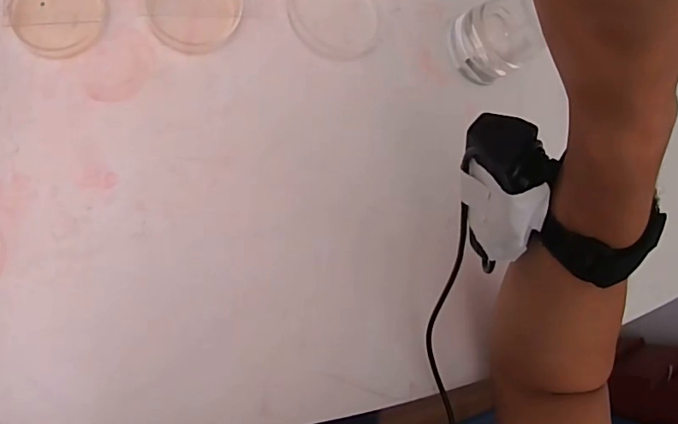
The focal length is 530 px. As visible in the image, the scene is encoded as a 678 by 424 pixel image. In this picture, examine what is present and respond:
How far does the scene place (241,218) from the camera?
12.22 inches

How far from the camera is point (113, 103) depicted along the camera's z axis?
0.282 m

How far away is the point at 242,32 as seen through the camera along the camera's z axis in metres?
0.313

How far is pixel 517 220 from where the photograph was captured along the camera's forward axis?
22.0 cm

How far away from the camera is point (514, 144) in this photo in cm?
22.1

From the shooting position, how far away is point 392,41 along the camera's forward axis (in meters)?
0.353

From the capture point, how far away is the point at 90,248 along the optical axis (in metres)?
0.275

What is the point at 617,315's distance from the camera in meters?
0.267

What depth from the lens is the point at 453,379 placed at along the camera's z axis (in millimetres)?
373
